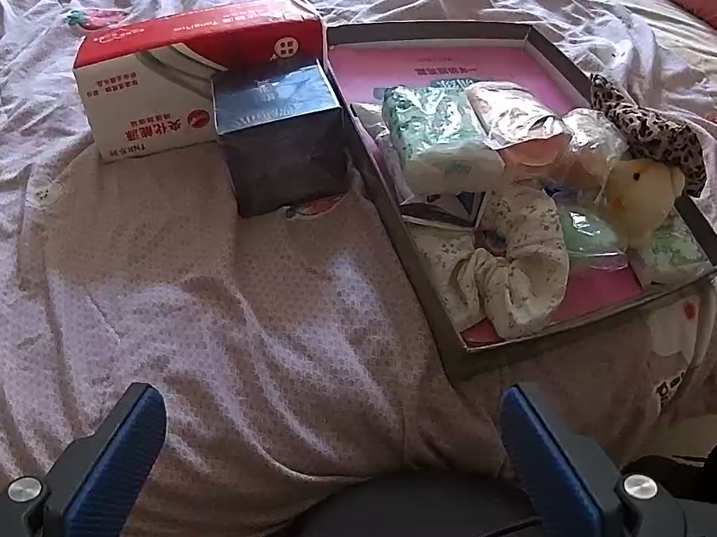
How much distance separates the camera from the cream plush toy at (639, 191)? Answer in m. approximately 0.249 m
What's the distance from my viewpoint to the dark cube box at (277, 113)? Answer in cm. approximately 26.4 cm
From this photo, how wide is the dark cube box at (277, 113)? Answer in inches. approximately 2.9 in
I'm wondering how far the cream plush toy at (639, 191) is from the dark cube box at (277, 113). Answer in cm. approximately 22.2 cm
